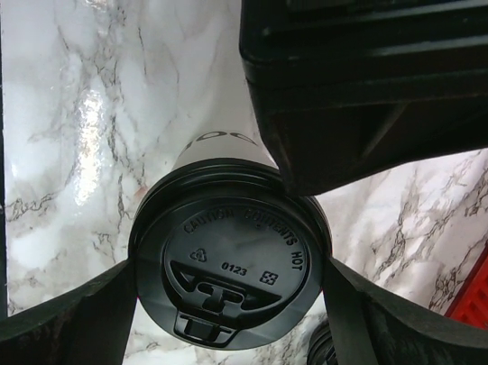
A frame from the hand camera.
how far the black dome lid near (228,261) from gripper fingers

0.3 in

